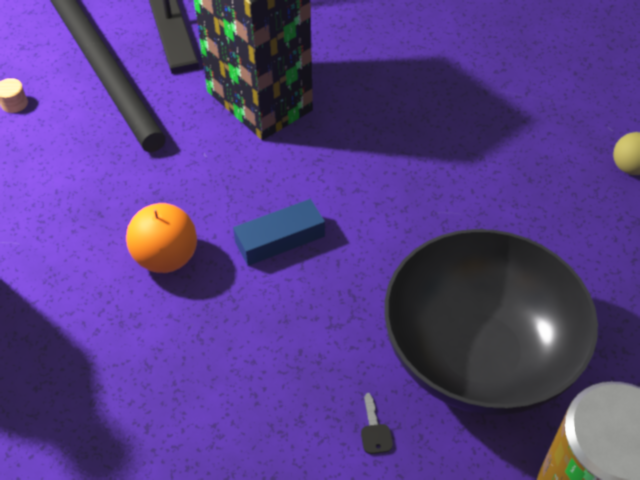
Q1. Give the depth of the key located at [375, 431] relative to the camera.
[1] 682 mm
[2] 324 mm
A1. 1

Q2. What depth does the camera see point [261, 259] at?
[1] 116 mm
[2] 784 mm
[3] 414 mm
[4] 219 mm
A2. 2

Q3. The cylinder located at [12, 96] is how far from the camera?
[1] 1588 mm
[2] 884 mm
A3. 2

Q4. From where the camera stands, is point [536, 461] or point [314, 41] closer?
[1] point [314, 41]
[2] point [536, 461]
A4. 2

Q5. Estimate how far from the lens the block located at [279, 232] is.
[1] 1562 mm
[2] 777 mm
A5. 2

